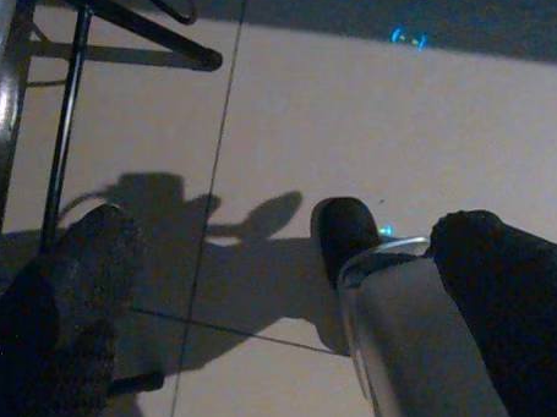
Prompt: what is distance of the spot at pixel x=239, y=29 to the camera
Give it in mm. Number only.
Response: 612

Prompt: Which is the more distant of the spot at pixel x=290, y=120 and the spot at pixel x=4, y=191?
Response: spot at pixel x=290, y=120

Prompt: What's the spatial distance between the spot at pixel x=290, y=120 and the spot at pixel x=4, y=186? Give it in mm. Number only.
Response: 416

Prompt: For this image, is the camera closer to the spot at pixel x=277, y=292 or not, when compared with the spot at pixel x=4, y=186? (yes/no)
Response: no

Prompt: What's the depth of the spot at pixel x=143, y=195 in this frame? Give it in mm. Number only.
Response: 639

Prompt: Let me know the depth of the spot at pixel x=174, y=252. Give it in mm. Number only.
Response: 637

